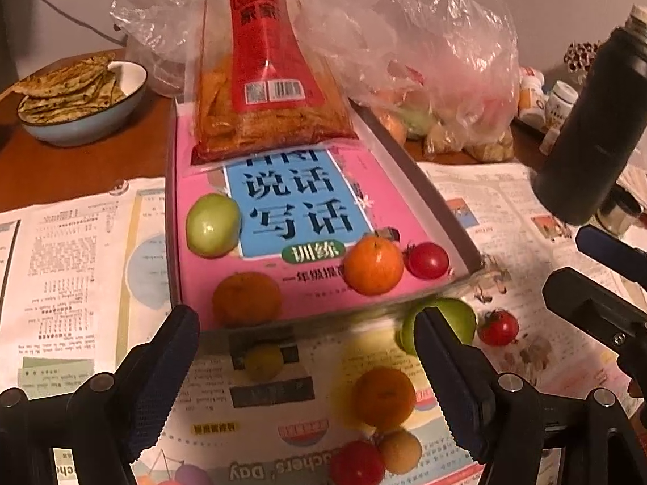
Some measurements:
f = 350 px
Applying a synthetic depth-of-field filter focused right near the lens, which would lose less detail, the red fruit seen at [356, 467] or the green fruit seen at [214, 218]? the red fruit
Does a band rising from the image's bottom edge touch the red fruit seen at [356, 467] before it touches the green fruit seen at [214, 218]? yes
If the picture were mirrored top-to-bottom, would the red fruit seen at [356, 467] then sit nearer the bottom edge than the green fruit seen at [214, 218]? no
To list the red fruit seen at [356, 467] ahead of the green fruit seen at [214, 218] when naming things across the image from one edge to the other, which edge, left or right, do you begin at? right
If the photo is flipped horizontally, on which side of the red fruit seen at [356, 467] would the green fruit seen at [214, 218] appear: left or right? right
